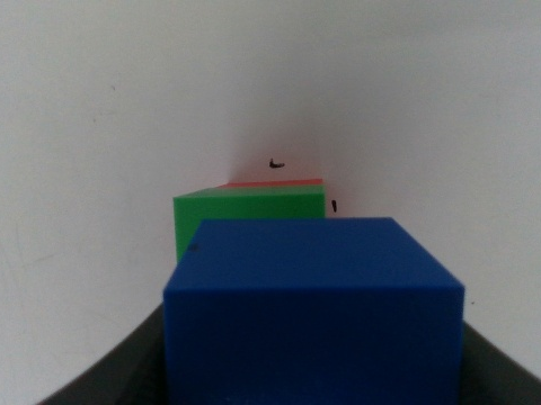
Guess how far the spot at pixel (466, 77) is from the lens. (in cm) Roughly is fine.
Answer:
The camera is 25 cm from the spot at pixel (466, 77).
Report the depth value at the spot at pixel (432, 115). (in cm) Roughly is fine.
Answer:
Maybe 25 cm.
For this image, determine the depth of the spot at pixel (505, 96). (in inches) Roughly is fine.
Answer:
Looks like 10 in.
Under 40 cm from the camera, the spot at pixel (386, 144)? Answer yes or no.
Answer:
Yes
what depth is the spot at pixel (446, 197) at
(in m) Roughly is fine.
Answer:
0.25 m from the camera.
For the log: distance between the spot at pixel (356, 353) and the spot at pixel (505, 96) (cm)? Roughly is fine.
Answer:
21 cm or so.
